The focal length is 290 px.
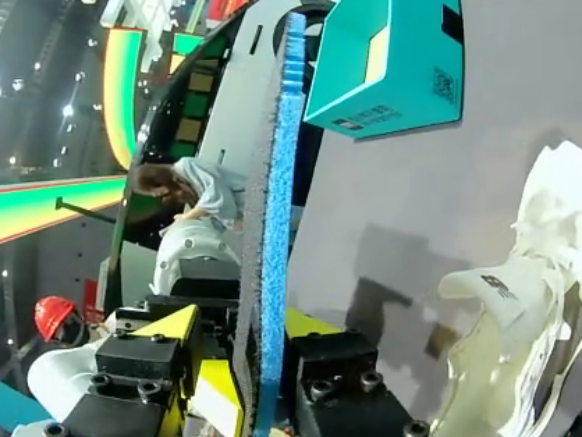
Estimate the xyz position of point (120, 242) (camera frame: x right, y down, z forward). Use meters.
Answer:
(-1.577, 0.249, 2.426)

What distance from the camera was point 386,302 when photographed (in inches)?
17.49

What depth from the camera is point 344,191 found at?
704 millimetres

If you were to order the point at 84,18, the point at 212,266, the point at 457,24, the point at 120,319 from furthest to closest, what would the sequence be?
the point at 84,18, the point at 457,24, the point at 212,266, the point at 120,319

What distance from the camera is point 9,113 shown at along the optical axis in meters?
3.243

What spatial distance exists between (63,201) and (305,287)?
21.337ft

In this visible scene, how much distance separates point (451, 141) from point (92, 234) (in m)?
6.649

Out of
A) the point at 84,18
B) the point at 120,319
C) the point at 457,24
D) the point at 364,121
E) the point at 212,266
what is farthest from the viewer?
the point at 84,18

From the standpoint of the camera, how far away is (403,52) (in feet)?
1.026

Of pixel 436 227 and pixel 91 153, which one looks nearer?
pixel 436 227

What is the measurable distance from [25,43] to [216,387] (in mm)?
6328

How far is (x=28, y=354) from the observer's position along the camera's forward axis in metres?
4.290

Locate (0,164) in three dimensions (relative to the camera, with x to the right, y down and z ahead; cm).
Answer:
(-525.9, -92.4, 338.1)

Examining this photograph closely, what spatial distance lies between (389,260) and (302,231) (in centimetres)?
49.7

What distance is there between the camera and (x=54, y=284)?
507.5cm

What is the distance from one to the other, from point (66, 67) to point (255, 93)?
498.7 centimetres

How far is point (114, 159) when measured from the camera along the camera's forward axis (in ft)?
17.921

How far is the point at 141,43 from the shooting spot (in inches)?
194.28

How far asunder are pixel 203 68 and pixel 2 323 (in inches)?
256.32

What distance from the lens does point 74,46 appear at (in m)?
4.128

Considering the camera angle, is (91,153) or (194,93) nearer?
(194,93)

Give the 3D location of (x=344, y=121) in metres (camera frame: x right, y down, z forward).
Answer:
(0.112, -0.190, 0.563)

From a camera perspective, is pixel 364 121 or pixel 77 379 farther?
pixel 364 121
